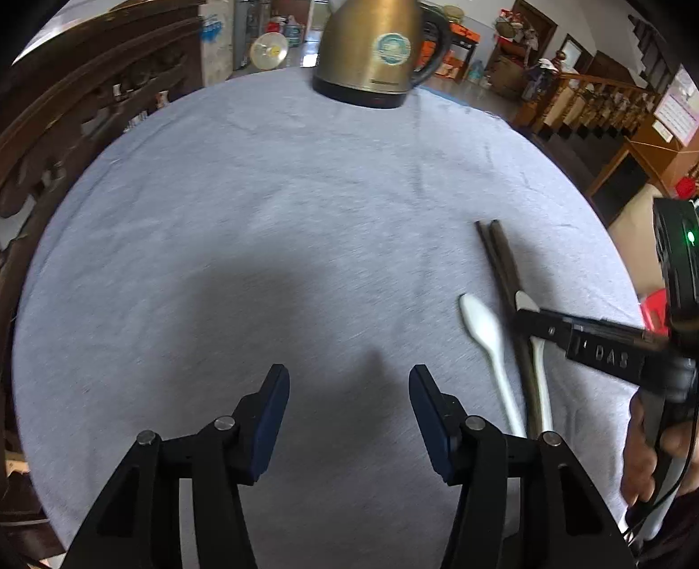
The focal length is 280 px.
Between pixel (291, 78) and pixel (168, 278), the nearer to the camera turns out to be pixel (168, 278).
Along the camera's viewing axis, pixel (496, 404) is 15.0 cm out.
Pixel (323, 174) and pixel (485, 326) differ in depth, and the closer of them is pixel (485, 326).
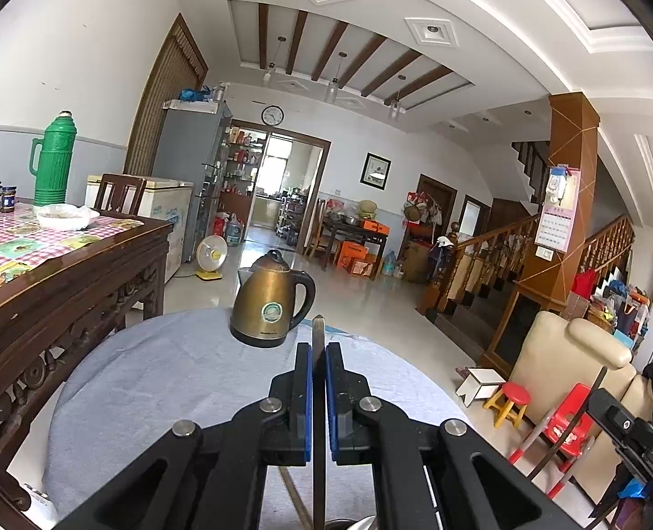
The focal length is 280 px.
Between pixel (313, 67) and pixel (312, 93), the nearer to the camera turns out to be pixel (313, 67).
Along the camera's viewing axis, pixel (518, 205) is 472.6 cm out.
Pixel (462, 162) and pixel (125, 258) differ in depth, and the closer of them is pixel (125, 258).
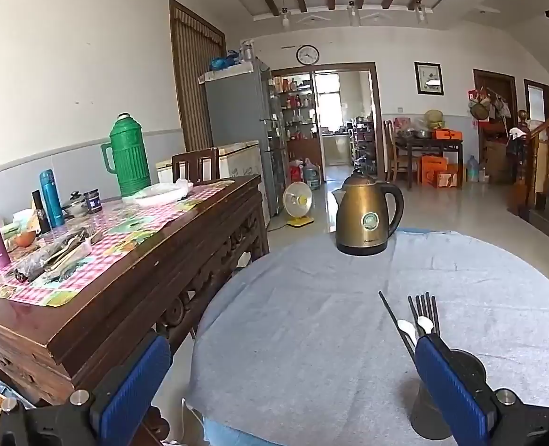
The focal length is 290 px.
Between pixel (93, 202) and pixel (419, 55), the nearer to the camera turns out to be pixel (93, 202).
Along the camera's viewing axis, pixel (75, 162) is 130.9 cm out.
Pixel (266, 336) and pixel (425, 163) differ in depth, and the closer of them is pixel (266, 336).
